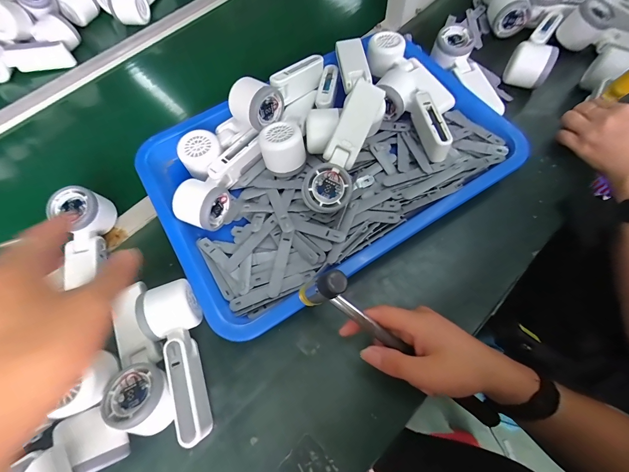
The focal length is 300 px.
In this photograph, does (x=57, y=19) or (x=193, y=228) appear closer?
(x=193, y=228)

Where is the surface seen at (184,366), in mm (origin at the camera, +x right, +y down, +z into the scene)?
(-134, 134, 307)

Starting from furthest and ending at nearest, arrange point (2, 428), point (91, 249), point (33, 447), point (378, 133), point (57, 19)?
point (57, 19)
point (378, 133)
point (91, 249)
point (33, 447)
point (2, 428)

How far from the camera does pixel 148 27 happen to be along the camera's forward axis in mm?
621

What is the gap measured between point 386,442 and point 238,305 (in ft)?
0.711

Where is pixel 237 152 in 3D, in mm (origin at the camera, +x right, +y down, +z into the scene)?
(-106, -116, 411)

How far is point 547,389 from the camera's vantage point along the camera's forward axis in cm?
29.2

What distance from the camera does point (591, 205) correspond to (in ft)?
1.193

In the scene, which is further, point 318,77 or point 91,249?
point 318,77

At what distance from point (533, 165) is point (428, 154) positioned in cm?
14.5

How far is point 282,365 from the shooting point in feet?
1.123

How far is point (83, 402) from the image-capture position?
28.2 centimetres

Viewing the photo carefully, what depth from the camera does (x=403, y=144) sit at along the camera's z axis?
43.7cm

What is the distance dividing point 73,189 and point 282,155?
0.886 feet

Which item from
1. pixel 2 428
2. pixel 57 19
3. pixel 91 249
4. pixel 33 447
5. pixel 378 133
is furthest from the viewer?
pixel 57 19

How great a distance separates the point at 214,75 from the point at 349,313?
1.766 meters

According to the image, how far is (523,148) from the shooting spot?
397 millimetres

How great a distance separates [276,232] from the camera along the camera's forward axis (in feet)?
1.277

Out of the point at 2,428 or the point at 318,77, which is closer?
the point at 2,428

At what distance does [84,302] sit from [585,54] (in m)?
0.774

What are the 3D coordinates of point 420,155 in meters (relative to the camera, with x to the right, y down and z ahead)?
(0.147, -0.112, 0.414)

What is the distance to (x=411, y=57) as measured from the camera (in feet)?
1.561

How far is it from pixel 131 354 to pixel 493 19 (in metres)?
0.769
